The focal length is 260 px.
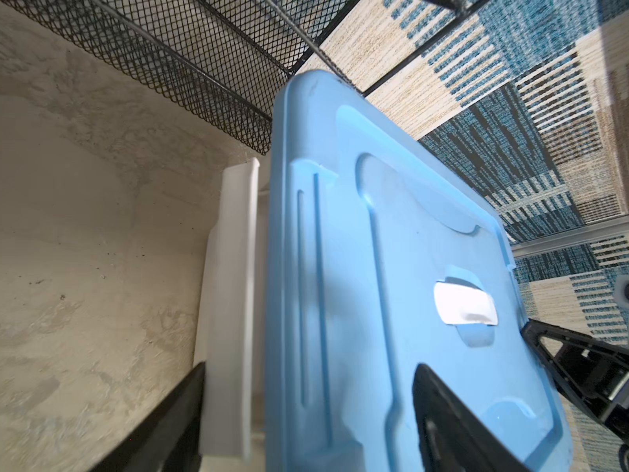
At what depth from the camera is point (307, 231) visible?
0.107m

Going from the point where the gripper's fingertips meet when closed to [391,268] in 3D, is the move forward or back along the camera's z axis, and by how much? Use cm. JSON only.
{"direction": "forward", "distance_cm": 4.3}

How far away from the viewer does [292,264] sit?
0.095 meters

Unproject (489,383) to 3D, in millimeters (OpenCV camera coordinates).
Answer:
(117, 93, 180)

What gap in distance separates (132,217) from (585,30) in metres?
0.499

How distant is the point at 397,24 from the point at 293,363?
0.334 metres

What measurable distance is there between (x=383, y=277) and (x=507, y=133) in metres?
0.427

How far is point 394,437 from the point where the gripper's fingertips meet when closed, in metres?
0.044

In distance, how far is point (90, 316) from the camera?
0.193 meters

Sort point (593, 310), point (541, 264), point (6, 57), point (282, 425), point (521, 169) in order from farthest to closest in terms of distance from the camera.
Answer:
point (541, 264), point (593, 310), point (521, 169), point (6, 57), point (282, 425)

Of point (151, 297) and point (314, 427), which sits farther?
point (151, 297)

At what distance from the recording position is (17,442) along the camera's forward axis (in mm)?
157

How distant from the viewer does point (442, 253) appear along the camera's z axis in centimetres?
19.0

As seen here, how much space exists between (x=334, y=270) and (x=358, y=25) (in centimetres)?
28.8

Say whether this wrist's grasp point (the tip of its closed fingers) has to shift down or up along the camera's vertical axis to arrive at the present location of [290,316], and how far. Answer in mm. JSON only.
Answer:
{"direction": "up", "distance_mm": 23}

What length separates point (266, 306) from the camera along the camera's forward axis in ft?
0.299

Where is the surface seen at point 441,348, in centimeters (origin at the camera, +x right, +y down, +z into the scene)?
(7.2, 5.9, 15.1)

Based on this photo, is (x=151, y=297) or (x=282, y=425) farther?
(x=151, y=297)

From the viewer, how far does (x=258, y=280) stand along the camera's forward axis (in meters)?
0.097

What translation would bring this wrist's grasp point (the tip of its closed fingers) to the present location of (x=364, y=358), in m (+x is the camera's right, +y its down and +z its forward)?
(0.021, -0.002, 0.013)

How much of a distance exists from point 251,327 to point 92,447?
7.43 inches

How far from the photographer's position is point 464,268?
0.209 m

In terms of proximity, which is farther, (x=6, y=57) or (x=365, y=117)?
(x=6, y=57)

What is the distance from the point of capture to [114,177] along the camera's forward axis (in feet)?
0.745

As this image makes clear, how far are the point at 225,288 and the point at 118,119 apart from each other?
0.248m

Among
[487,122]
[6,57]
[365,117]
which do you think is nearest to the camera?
[365,117]

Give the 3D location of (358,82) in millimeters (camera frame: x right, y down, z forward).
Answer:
(57, -188, 339)
